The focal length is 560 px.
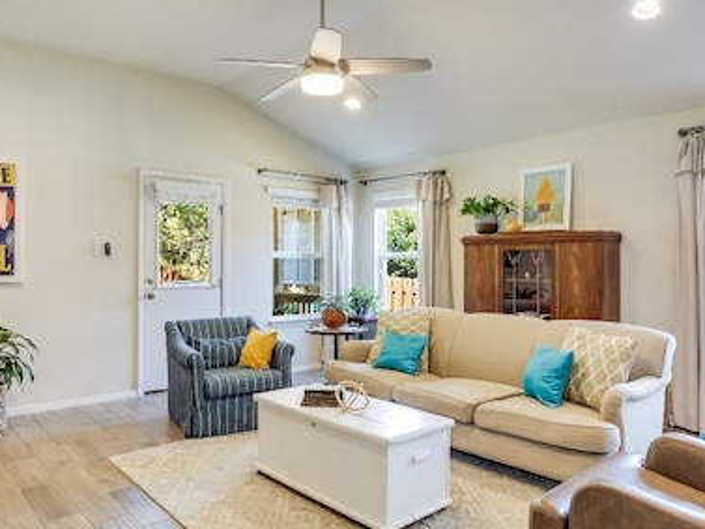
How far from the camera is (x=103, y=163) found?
4951mm

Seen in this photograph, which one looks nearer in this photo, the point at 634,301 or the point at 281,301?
the point at 634,301

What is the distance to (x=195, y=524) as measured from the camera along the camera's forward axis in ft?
8.73

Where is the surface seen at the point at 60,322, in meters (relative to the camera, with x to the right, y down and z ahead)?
(-2.50, 0.50, 4.68)

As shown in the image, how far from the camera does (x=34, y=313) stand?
4.55 meters

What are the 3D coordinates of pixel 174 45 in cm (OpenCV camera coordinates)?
(-147, -180, 457)

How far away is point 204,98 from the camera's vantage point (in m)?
5.59

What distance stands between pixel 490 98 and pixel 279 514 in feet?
12.2

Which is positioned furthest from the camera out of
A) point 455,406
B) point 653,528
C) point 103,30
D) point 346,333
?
point 346,333

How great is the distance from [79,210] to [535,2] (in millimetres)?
3936

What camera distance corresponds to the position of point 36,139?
15.0 feet

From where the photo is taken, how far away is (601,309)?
14.8 feet

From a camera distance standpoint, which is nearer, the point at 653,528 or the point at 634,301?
the point at 653,528

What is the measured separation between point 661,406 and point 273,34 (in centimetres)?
377

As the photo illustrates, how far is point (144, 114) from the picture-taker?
5.19m

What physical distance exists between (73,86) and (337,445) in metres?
3.93

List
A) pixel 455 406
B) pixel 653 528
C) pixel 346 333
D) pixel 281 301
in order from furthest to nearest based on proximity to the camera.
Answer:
pixel 281 301
pixel 346 333
pixel 455 406
pixel 653 528

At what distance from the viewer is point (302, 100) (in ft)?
18.4

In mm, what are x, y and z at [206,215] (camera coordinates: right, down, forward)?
(-1491, -492, 5638)

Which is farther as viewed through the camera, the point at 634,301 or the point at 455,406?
the point at 634,301

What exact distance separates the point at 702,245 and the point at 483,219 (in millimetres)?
1749

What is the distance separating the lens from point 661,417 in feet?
11.4

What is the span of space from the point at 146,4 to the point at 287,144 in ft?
8.35
